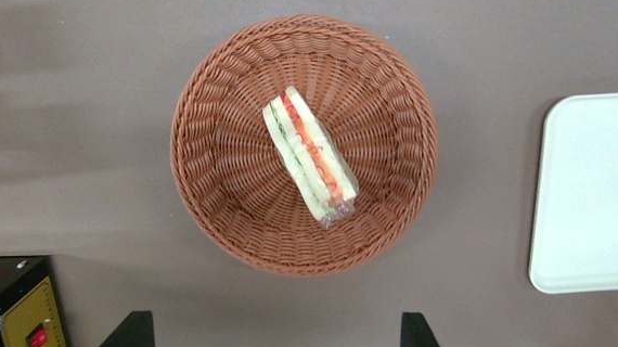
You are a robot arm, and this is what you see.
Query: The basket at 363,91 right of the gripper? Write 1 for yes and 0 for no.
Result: 1
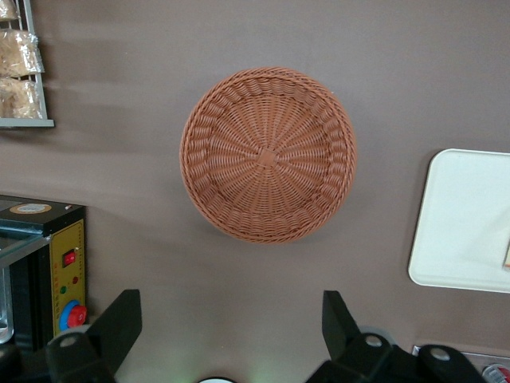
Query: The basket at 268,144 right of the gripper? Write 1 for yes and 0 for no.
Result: 1
